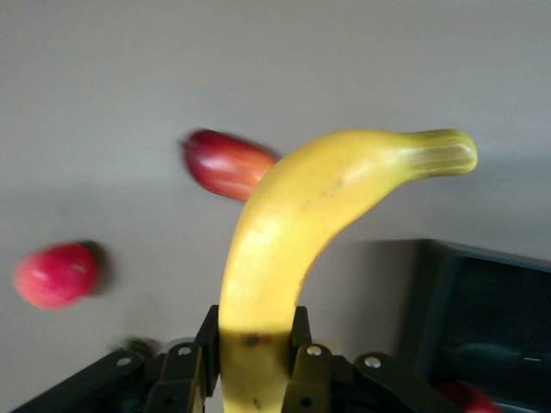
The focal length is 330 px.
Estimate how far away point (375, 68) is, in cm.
36.1
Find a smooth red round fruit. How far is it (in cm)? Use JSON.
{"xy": [54, 277], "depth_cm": 36.7}
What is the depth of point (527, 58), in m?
0.344
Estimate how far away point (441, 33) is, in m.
0.349
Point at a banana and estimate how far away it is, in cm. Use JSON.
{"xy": [322, 187], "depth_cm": 12.1}
